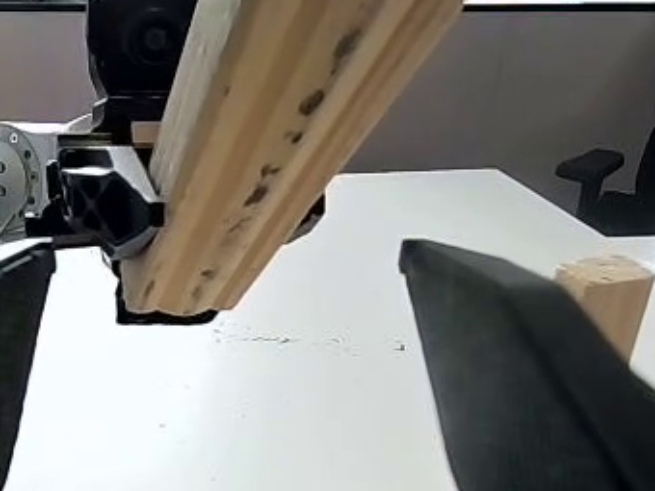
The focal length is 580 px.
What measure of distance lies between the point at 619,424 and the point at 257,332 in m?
0.51

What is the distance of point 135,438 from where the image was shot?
0.44 meters

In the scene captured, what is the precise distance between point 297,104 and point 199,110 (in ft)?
0.06

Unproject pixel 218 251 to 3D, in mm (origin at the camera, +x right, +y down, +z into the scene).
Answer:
(-27, 1, 141)

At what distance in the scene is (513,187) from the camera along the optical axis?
927mm

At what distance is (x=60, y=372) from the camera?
1.607ft

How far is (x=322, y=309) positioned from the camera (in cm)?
60.5

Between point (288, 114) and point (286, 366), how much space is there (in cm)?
43.6

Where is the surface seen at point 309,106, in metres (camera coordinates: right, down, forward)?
(-0.004, -0.026, 0.108)

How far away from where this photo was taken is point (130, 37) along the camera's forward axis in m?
0.20

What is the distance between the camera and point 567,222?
32.46 inches

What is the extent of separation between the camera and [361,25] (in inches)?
3.81

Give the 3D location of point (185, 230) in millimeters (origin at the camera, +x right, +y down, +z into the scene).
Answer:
(-33, -4, 133)

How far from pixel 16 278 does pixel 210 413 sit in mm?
409

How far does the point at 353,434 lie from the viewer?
1.517 ft

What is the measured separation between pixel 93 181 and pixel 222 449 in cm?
34.3

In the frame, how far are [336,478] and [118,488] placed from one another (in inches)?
5.99

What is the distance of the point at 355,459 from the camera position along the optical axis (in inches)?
17.40
